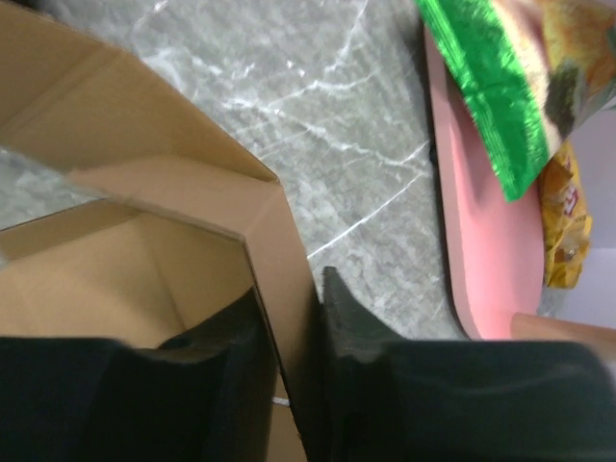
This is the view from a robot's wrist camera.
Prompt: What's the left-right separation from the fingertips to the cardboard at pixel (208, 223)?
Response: 22 mm left.

